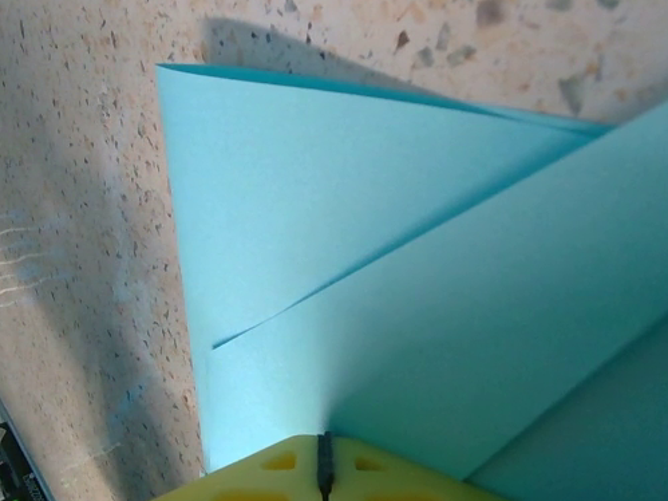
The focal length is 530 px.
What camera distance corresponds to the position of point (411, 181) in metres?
0.07

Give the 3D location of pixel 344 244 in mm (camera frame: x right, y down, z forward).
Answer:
(2, -1, 79)

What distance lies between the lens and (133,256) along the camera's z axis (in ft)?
0.47

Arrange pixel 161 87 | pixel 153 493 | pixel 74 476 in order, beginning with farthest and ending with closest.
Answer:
pixel 74 476, pixel 153 493, pixel 161 87

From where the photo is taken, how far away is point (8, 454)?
406 millimetres

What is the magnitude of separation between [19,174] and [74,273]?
0.195 ft

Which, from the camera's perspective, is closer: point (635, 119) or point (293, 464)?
point (635, 119)

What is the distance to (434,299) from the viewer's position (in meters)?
0.07

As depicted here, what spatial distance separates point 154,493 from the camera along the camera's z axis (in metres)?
0.18

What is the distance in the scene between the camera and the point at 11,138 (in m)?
0.21

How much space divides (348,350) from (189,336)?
58 mm

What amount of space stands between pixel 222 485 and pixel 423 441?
0.097 ft

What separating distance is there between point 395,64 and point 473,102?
0.01 metres

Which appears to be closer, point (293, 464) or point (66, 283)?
point (293, 464)

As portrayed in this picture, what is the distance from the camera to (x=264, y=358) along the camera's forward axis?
0.336 ft

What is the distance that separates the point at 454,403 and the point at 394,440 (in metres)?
0.01

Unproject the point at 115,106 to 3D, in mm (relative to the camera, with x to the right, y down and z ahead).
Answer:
(-54, -36, 130)

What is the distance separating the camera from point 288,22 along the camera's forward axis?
79 millimetres

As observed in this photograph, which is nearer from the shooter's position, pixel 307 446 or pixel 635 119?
pixel 635 119

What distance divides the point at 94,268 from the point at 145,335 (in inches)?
1.44

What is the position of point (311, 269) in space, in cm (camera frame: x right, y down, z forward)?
(-0.4, 0.3, 8.6)

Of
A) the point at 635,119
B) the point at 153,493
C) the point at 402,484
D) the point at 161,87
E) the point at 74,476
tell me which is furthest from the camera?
the point at 74,476

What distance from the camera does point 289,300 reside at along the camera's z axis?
0.09m
